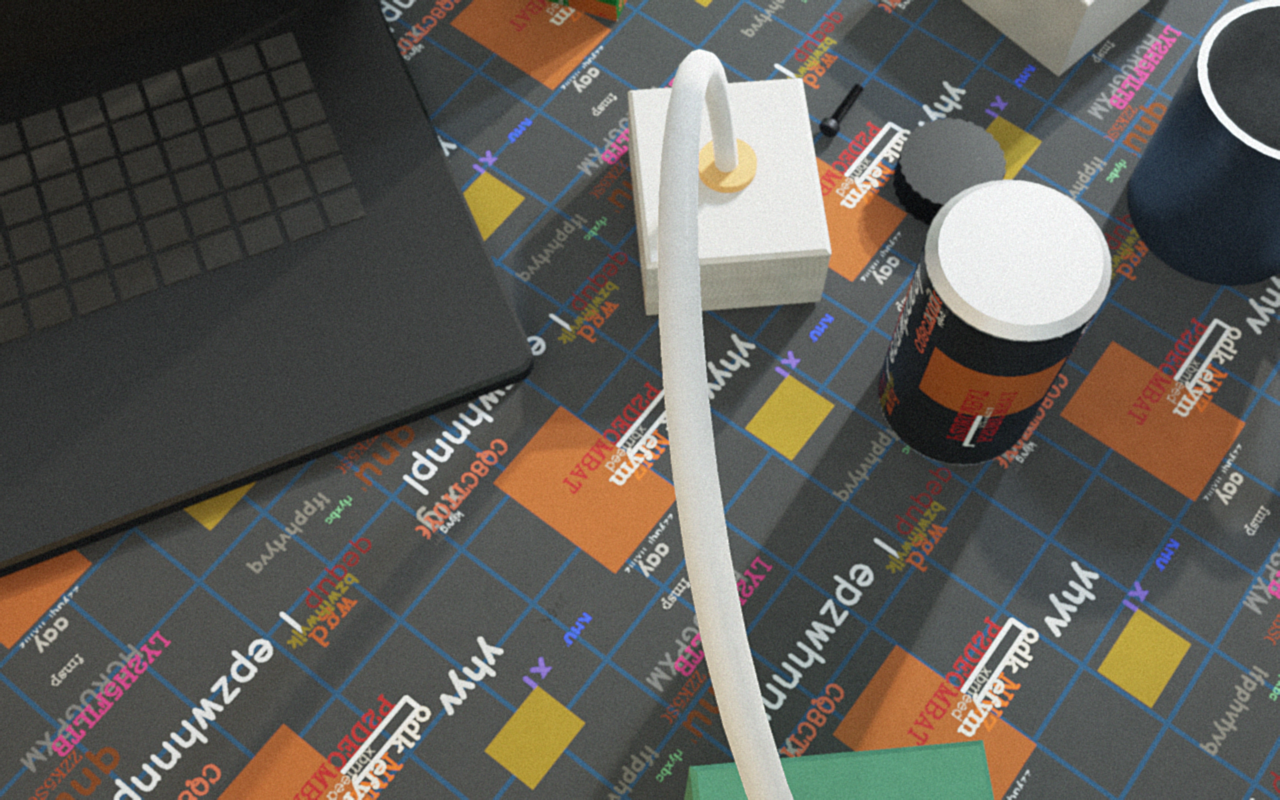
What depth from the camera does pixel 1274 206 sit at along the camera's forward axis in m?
0.594

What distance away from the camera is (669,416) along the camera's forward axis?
12.86 inches

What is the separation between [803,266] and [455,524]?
181mm

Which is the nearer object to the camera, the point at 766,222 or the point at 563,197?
the point at 766,222

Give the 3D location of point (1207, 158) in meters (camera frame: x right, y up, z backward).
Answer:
(0.231, 0.098, -0.594)

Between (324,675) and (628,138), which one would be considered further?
(628,138)

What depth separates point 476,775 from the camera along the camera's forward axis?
56.1 centimetres

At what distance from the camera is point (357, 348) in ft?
2.051

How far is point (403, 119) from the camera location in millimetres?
675

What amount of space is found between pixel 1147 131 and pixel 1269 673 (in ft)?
0.850

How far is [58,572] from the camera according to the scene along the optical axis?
1.953 ft

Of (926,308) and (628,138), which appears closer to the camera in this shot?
(926,308)

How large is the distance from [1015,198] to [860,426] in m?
0.134

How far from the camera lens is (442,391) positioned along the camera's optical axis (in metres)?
0.617

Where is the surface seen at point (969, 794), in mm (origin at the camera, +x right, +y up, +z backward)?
(101, -120, -446)

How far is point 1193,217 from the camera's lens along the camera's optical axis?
0.622 m

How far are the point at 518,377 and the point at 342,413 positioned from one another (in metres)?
0.075
